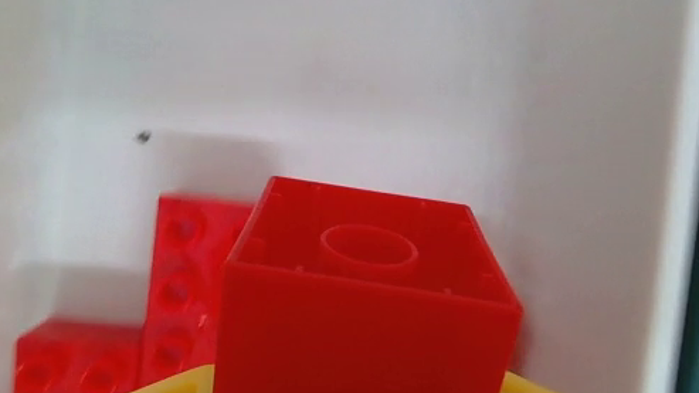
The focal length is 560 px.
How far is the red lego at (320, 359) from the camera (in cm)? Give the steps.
Physical size: about 2.8 cm
Endpoints: (218, 350), (502, 376)
Apparent size = sqrt((502 - 218)^2 + (376 - 350)^2) = 285 px
Depth = focal length * physical size / apparent size = 560 * 2.8 / 285 = 5.5 cm
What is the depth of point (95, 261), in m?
0.158
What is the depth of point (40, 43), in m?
0.157
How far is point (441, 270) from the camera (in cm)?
6.3
